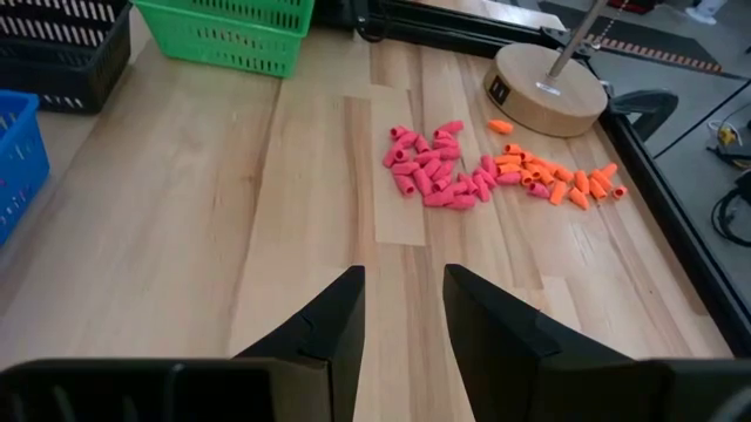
The forward offset of the black basket at <63, 35> from the gripper's fingertips along the gripper's pointing direction is 279 millimetres.
The TCP, moving up or down in the tool frame to center on the black basket at <63, 35>, needs to go 87 millimetres up.
